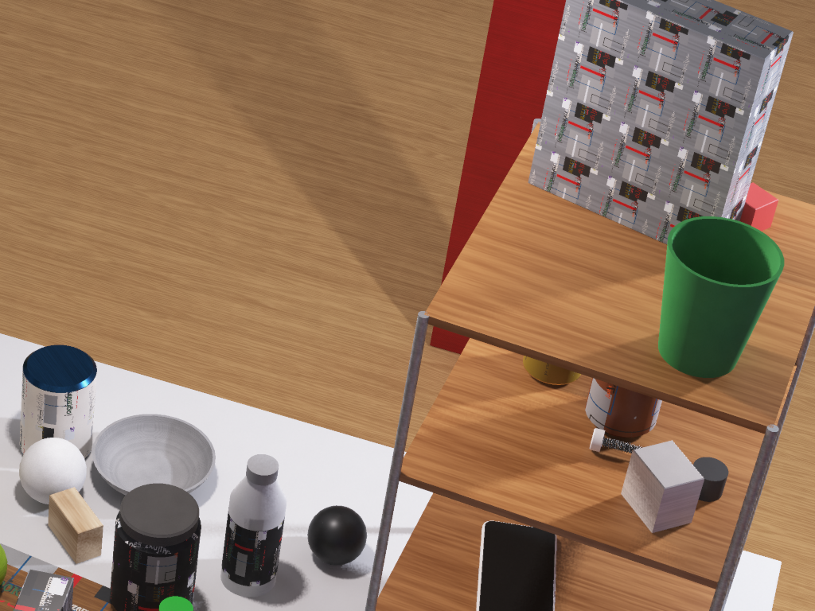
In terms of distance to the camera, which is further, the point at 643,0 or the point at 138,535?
the point at 138,535

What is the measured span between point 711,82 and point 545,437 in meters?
0.341

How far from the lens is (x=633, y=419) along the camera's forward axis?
6.019ft

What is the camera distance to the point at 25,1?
13.671 ft

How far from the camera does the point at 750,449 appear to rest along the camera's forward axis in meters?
1.866

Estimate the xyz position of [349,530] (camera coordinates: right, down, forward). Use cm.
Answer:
(-5.7, 22.1, 213.1)

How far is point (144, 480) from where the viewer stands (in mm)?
2219

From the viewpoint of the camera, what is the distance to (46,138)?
380.9 cm

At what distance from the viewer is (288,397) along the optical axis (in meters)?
3.344

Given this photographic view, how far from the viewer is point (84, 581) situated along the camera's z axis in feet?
6.889

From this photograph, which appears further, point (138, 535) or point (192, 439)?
point (192, 439)

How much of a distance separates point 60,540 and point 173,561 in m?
0.176

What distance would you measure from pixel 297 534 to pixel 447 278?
1.822ft

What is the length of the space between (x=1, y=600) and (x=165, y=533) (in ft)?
0.627

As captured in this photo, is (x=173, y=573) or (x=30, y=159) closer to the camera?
(x=173, y=573)

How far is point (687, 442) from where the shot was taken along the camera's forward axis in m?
1.861

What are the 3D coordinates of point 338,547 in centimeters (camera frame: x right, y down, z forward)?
(-6.8, 23.8, 212.9)
